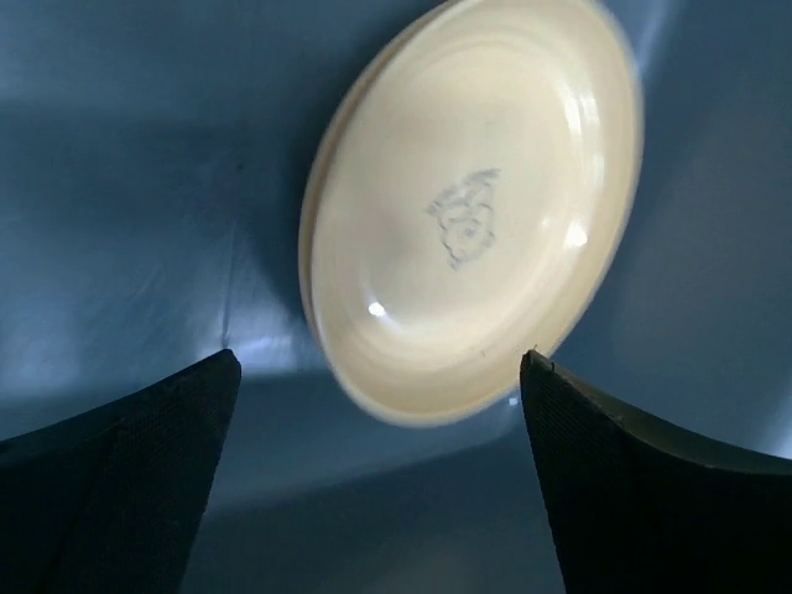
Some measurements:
The plate at pixel (x=477, y=210) right of the gripper? yes
Tell me how much farther the gripper must advance to line up with the plate at pixel (x=477, y=210). 10.4 centimeters
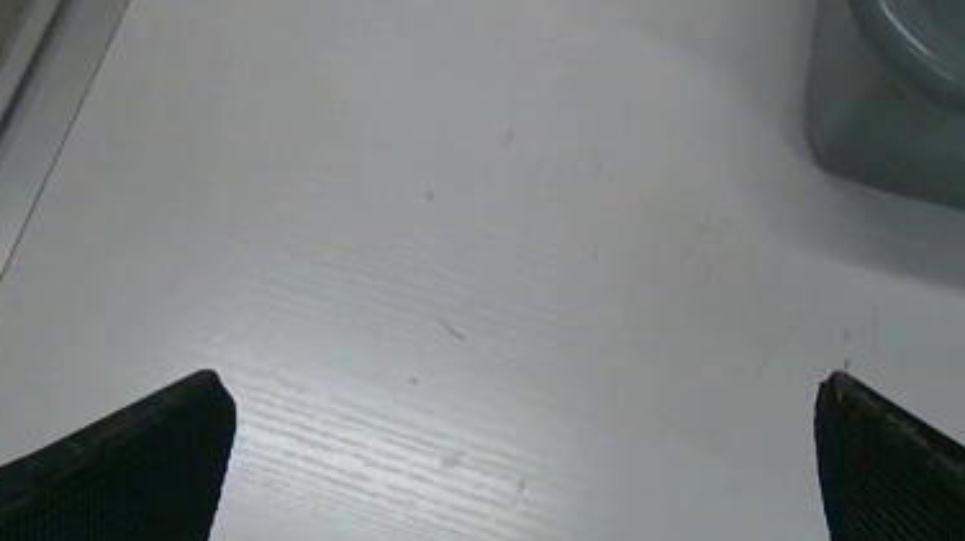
The bin at pixel (x=945, y=96) right of the gripper? yes
Tell me how much farther the gripper must advance to line up with the bin at pixel (x=945, y=96). 14.7 centimeters
